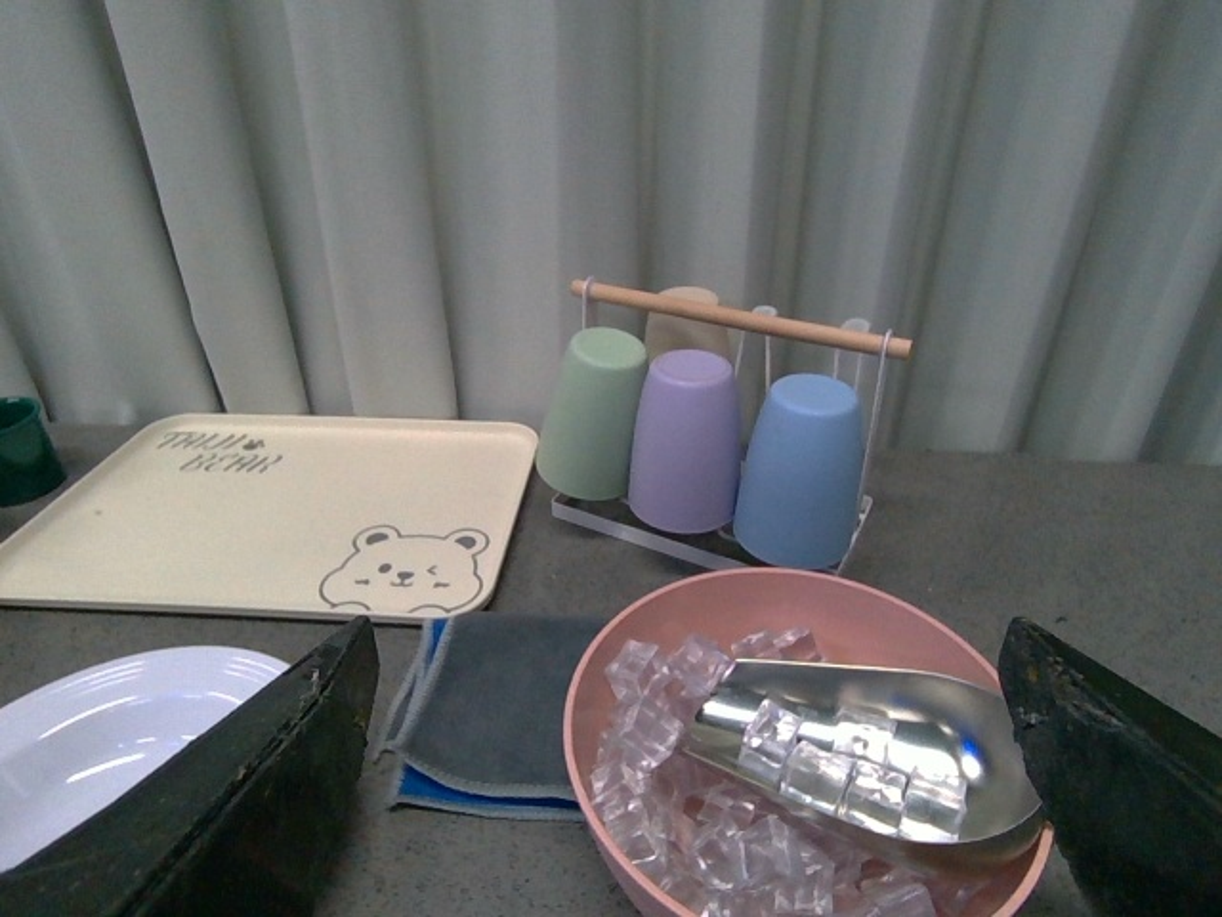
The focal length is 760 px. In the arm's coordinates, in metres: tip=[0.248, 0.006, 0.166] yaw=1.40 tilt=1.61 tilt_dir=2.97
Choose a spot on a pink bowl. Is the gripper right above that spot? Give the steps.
Pink bowl: pixel (860, 625)
Where the gripper would land: below the picture
Error right in the picture ~ 0.115 m
Error up in the picture ~ 0.232 m
Picture right, in the arm's axes = (cos(yaw), sin(yaw)) = (cos(1.40), sin(1.40)) = (0.170, 0.985)
Picture up, in the arm's axes = (-sin(yaw), cos(yaw)) = (-0.985, 0.170)
Move = error right * picture right + error up * picture up = 0.115 * (0.170, 0.985) + 0.232 * (-0.985, 0.170) = (-0.209, 0.153) m
Goal = tip + move = (0.248, 0.006) + (-0.209, 0.153) = (0.039, 0.159) m
Length of the move = sqrt((-0.209)**2 + 0.153**2) = 0.259 m
Lined up (within 0.02 m)? 0.259 >= 0.02, so no
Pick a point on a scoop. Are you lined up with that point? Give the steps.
Scoop: pixel (948, 726)
Where the gripper would land: below the picture
Error right in the picture ~ 0.127 m
Error up in the picture ~ 0.151 m
Picture right, in the arm's axes = (cos(yaw), sin(yaw)) = (cos(1.40), sin(1.40)) = (0.170, 0.985)
Picture up, in the arm's axes = (-sin(yaw), cos(yaw)) = (-0.985, 0.170)
Move = error right * picture right + error up * picture up = 0.127 * (0.170, 0.985) + 0.151 * (-0.985, 0.170) = (-0.127, 0.151) m
Goal = tip + move = (0.248, 0.006) + (-0.127, 0.151) = (0.121, 0.157) m
Length of the move = sqrt((-0.127)**2 + 0.151**2) = 0.197 m
Lined up (within 0.02 m)? 0.197 >= 0.02, so no
